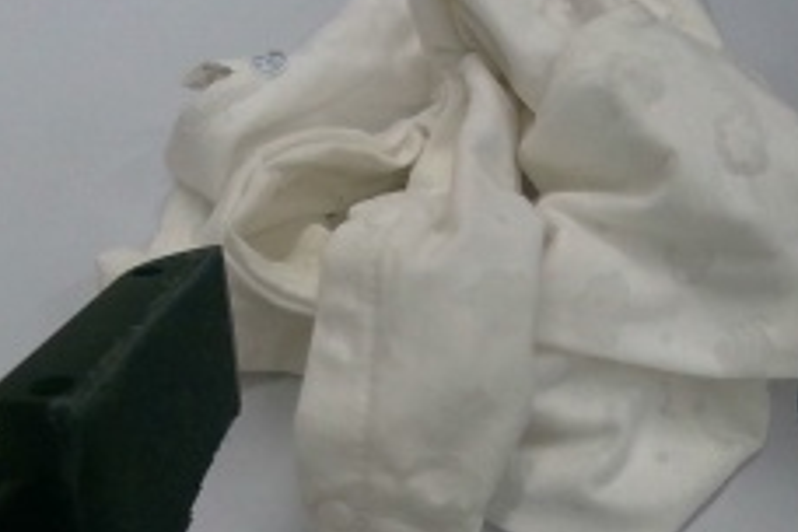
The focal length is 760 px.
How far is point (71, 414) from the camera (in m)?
0.07
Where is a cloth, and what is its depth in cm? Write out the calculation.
Pixel: (526, 211)
Opposite edges: (299, 412), (740, 67)
Span in pixels = √((740 - 299)² + (412 - 67)²) = 560 px
Actual span ≈ 14.4 cm
Distance from the camera = focal length × actual span / span in pixels = 760 × 14.4 / 560 = 19.5 cm
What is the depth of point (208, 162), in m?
0.22
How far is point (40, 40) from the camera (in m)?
0.26
